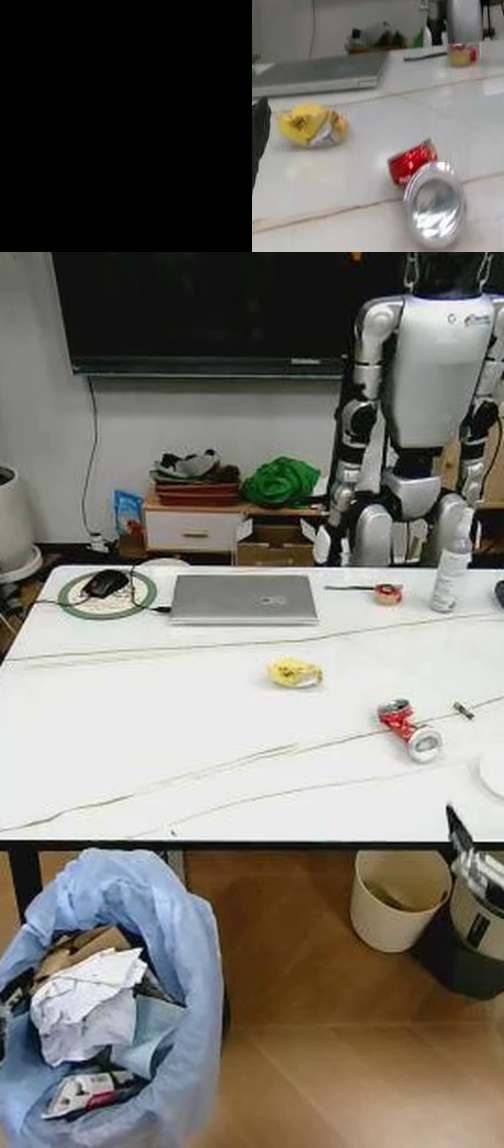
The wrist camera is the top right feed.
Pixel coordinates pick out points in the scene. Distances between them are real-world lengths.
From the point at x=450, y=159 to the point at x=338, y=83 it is 32.9 centimeters.
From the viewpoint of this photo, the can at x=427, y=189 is 31.8 centimeters away.
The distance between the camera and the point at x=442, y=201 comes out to 31.6 centimeters.
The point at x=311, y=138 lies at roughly 52.3 centimeters from the camera.
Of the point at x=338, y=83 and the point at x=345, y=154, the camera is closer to the point at x=345, y=154.
